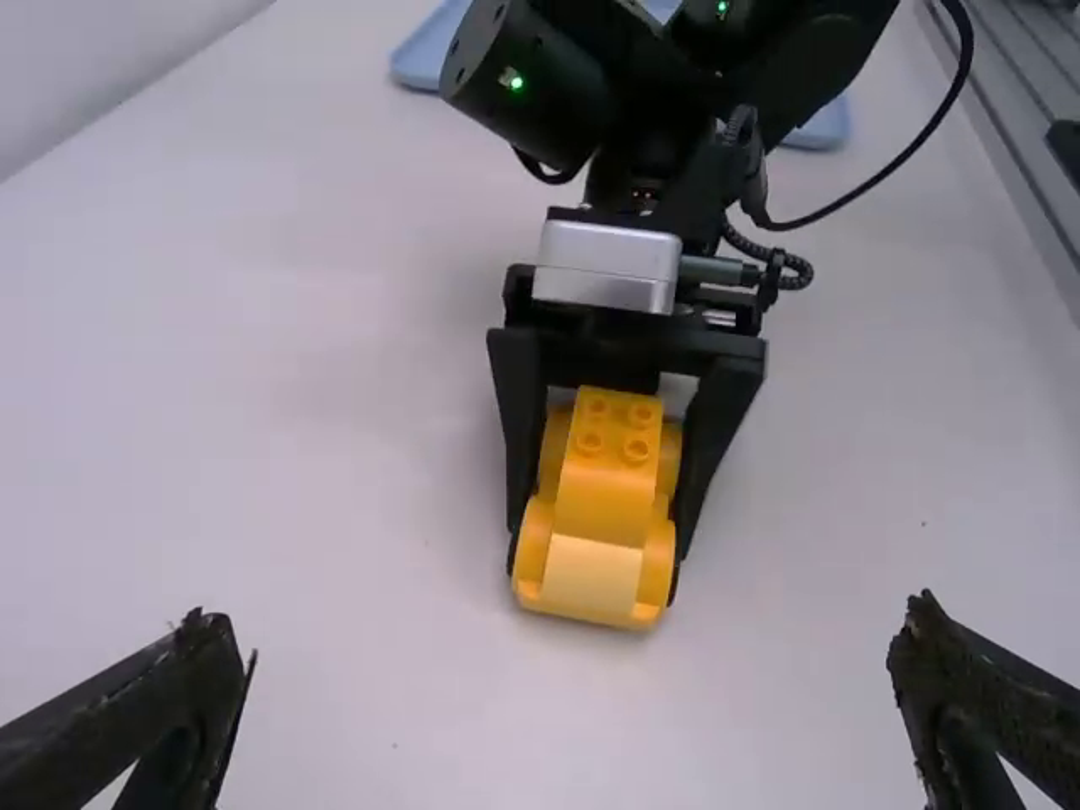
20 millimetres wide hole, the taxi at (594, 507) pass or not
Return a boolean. false
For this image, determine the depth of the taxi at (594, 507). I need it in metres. Approximately 0.230 metres.
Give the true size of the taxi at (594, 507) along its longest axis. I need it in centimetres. It's about 8.6 centimetres long.
